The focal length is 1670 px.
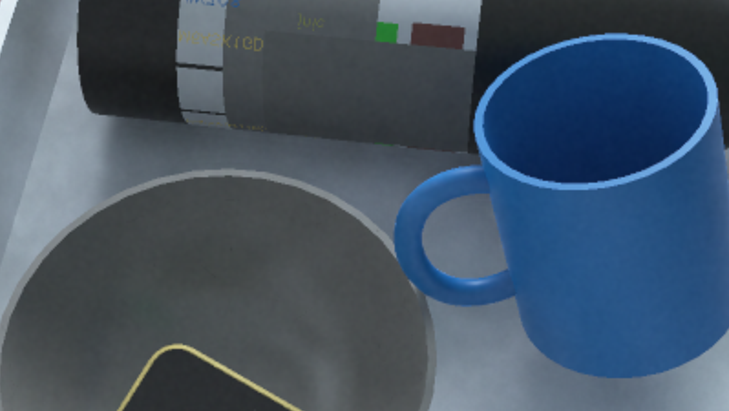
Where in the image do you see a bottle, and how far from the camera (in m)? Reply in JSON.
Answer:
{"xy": [413, 26], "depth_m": 0.632}

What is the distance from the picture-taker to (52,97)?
2.354ft

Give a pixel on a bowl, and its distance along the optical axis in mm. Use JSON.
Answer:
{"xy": [223, 296], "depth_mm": 651}

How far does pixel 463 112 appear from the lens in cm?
64.1

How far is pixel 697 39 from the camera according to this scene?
0.625m

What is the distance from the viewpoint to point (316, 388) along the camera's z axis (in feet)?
2.084

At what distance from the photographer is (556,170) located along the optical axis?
61.7cm

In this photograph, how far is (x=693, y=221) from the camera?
0.548 metres

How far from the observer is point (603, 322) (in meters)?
0.568

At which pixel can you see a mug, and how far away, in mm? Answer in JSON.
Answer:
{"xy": [605, 243], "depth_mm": 543}
